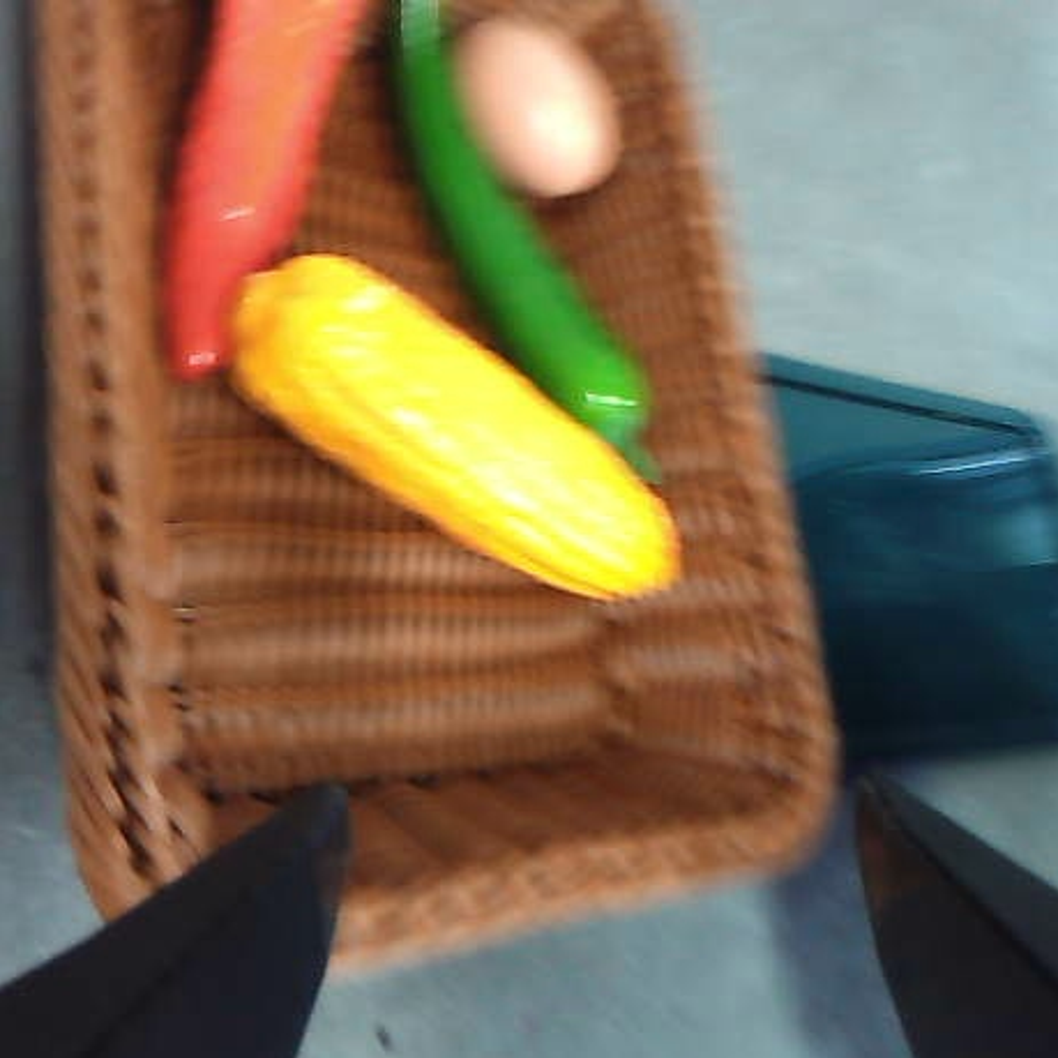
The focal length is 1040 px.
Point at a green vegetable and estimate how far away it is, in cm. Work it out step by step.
Location: (519, 254)
Edge pixels: (462, 276), (541, 233)
Span in the image = √((541 − 462)² + (276 − 233)²) = 90 px
True span ≈ 3.0 cm
Depth = focal length × true span / span in the image = 1040 × 3.0 / 90 = 34.7 cm
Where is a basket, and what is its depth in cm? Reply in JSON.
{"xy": [127, 577], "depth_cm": 20.4}
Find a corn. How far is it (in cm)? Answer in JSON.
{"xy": [455, 427], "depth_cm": 26.4}
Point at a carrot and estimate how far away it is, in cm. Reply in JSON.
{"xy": [254, 162], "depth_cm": 26.6}
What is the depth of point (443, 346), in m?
0.267
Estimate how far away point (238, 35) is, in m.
0.266
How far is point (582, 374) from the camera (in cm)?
31.6
